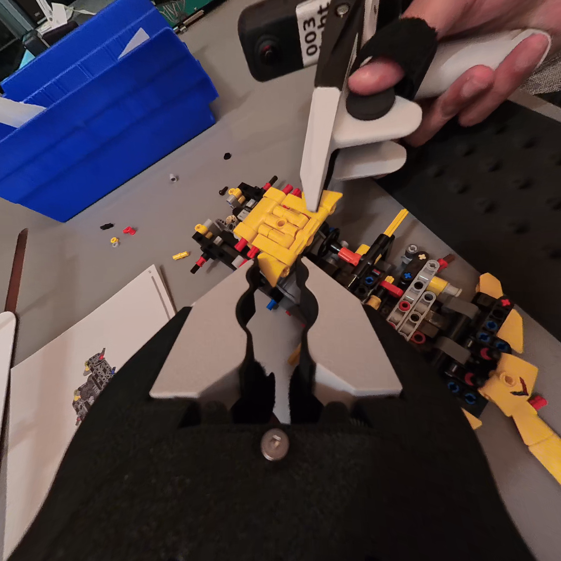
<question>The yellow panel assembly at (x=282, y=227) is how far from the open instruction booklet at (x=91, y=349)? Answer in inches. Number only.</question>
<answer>9.1</answer>
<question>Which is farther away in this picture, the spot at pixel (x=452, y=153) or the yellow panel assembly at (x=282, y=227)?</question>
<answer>spot at pixel (x=452, y=153)</answer>
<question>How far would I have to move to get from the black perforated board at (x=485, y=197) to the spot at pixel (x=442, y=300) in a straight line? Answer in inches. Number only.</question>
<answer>3.1</answer>
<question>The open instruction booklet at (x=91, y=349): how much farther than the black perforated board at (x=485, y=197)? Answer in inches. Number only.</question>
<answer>2.9</answer>
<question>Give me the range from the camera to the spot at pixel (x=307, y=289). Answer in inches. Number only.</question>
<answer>4.2</answer>
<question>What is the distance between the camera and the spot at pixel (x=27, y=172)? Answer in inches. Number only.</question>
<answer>10.7</answer>
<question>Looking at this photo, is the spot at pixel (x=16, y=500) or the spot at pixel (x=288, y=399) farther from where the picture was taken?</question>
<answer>spot at pixel (x=16, y=500)</answer>
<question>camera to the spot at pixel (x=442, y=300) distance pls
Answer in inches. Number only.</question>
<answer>5.8</answer>
